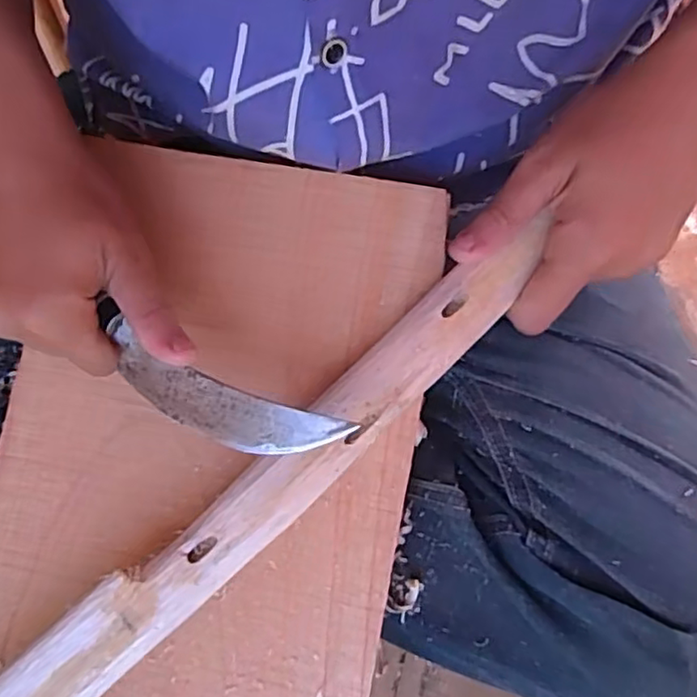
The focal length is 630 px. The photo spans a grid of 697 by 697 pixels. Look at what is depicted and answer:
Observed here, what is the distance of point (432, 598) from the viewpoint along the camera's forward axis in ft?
0.98

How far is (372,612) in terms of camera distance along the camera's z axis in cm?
28.5

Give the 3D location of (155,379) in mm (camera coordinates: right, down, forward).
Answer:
(-83, 13, 264)

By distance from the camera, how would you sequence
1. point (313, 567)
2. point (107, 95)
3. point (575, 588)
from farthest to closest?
point (107, 95) → point (313, 567) → point (575, 588)

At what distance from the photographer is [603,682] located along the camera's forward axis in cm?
26.5

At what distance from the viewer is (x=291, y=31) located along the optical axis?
27.6 centimetres

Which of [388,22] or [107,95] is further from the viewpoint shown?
[107,95]

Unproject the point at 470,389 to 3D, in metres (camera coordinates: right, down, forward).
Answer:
(0.061, 0.022, 0.325)

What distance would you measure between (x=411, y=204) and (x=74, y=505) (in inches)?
8.84

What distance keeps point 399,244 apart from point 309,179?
0.06 metres

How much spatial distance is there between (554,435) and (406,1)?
199 mm

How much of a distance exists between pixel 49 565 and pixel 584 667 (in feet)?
0.82

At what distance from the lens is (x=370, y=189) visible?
1.075 feet

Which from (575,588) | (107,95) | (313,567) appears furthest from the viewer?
(107,95)

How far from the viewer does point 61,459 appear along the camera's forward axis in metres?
0.30

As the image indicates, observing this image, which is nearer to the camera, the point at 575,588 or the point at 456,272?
the point at 575,588

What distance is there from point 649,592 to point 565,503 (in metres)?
0.05

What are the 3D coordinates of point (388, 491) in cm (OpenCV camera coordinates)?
(1.8, 6.8, 29.5)

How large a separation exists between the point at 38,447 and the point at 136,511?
0.195 ft

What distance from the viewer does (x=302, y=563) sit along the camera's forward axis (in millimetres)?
291

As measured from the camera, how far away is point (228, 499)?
0.27 metres

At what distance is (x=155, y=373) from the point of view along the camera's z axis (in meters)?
0.26
